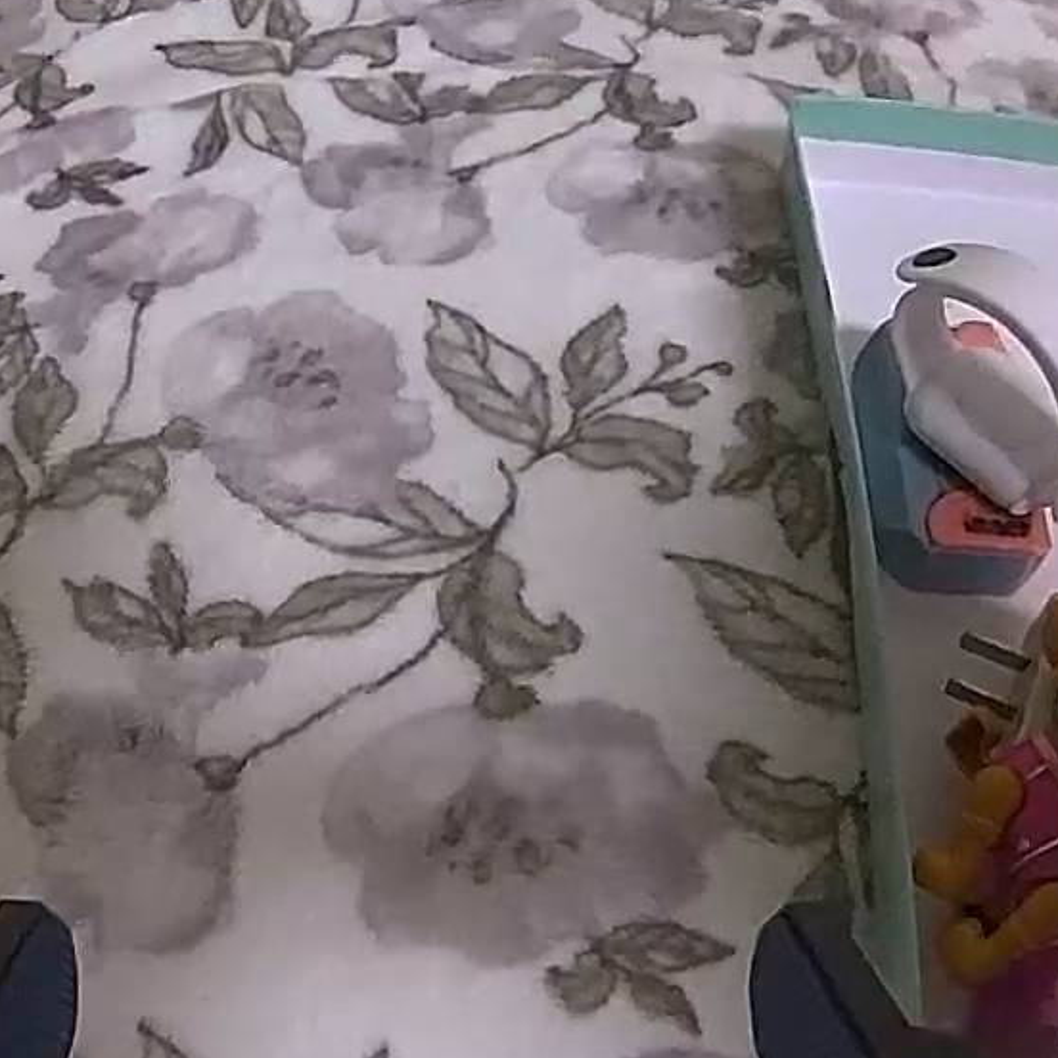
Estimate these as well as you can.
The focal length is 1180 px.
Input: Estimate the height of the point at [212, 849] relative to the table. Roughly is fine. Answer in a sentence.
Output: Relative to the table, the height of the point at [212, 849] is 0 inches.
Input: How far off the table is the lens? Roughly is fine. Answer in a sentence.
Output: The lens's height over the table is 9 inches.
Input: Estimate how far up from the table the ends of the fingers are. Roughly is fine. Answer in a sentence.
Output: The tool tip's height over the table is 4 inches.
